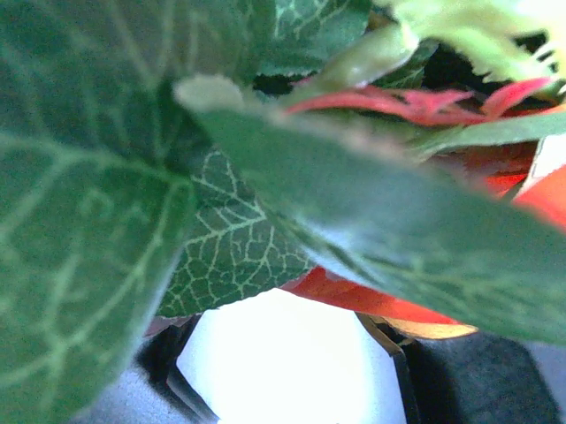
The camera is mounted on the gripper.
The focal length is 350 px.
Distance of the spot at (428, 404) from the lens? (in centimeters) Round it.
~5 centimetres
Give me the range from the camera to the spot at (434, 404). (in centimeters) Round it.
~5 centimetres
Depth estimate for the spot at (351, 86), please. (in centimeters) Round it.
~7 centimetres
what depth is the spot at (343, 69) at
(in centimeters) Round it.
~7 centimetres
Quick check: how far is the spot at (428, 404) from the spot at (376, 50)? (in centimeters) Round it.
~6 centimetres
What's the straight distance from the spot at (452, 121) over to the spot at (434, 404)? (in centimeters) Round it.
~5 centimetres
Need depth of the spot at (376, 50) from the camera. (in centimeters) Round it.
~7 centimetres
